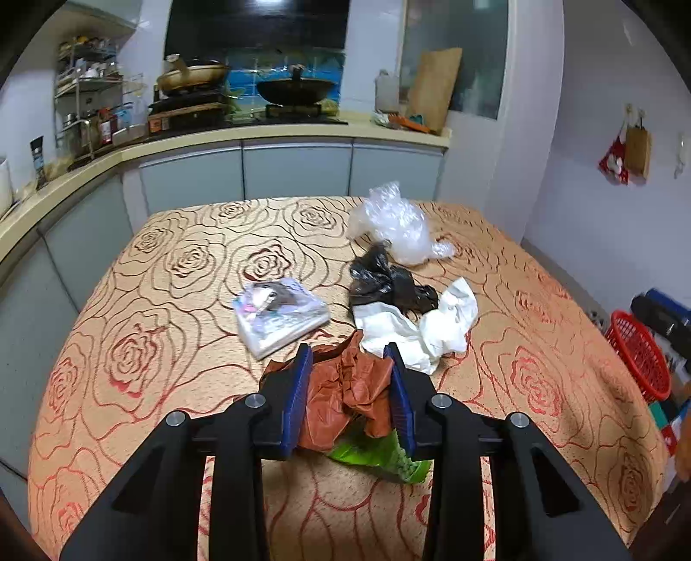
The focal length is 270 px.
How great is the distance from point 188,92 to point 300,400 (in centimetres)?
109.7

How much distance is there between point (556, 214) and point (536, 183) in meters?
1.256

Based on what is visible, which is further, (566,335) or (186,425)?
(566,335)

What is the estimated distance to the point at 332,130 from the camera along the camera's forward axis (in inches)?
29.55

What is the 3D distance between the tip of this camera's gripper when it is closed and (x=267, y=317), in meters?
0.086

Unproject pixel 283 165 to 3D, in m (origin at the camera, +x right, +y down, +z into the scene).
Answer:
(-0.200, -0.391, 0.775)

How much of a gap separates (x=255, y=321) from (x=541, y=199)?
7.805 ft

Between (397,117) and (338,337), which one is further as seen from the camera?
(397,117)

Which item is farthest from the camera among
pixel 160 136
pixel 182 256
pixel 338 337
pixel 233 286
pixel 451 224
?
pixel 160 136

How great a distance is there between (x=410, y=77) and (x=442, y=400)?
1454 millimetres

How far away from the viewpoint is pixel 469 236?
1.317 feet

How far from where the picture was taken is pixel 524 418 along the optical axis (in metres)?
0.061

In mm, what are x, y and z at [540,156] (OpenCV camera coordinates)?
(716, -481, 694)

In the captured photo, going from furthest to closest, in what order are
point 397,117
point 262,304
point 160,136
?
point 397,117
point 160,136
point 262,304

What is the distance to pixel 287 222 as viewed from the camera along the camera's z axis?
377 mm

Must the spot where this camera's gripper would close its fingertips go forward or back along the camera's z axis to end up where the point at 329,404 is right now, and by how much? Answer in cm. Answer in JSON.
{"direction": "back", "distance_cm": 2.9}

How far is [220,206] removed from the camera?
40.8 cm

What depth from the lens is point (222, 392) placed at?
16.5 centimetres

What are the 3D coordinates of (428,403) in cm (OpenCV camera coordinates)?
(2.6, 3.6, 7.4)

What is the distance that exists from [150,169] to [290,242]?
0.702m

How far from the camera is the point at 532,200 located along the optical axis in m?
0.820

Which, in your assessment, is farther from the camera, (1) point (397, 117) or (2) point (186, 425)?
(1) point (397, 117)

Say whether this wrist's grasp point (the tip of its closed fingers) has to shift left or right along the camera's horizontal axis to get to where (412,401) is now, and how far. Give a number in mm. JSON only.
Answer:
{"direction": "right", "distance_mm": 21}

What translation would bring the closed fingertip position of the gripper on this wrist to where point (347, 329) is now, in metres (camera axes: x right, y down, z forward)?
(0.002, 0.001, 0.095)

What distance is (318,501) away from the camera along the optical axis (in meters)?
0.115

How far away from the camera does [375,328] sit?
206 mm

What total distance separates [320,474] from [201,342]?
5.49 inches
